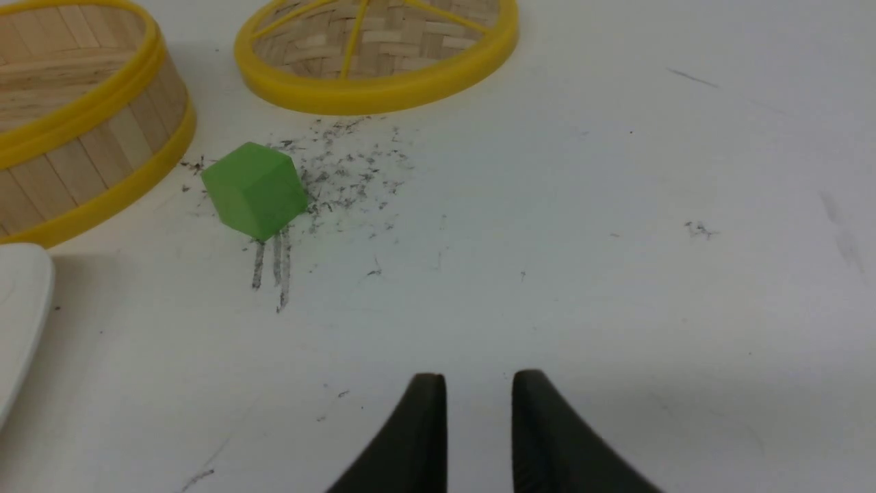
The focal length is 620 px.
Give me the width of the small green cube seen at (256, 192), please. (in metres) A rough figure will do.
Maybe 0.05 metres.
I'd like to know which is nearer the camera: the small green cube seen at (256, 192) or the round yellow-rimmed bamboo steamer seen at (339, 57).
That would be the small green cube.
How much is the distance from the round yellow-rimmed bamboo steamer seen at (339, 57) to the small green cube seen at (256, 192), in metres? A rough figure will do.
That's roughly 0.15 metres.
